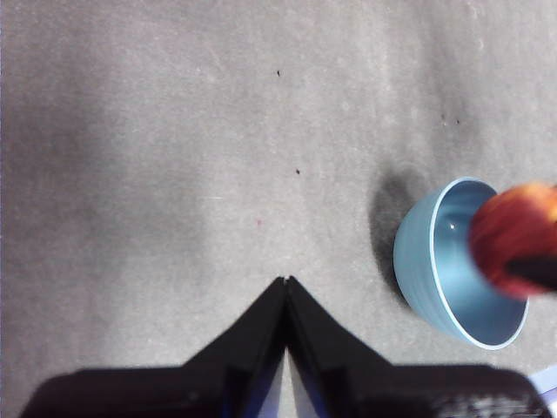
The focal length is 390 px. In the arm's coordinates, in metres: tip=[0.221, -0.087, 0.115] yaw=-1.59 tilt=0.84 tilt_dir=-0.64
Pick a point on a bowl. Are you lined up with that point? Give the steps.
Bowl: pixel (444, 270)
Going straight down, the gripper lands at: (178, 315)
Gap right in the picture ≈ 0.224 m
Gap up in the picture ≈ 0.039 m
Picture right, in the arm's axes = (cos(yaw), sin(yaw)) = (cos(-1.59), sin(-1.59)) = (-0.019, -1.000)
Picture up, in the arm's axes = (-sin(yaw), cos(yaw)) = (1.000, -0.019)
Move = gap right × picture right + gap up × picture up = 0.224 × (-0.019, -1.000) + 0.039 × (1.000, -0.019) = (0.035, -0.225) m
Target = tip + move = (0.221, -0.087) + (0.035, -0.225) = (0.256, -0.312) m
Distance to move = √(0.035² + (-0.225)²) = 0.228 m
Lined up (within 0.02 m)? 0.228 ≥ 0.02, so no
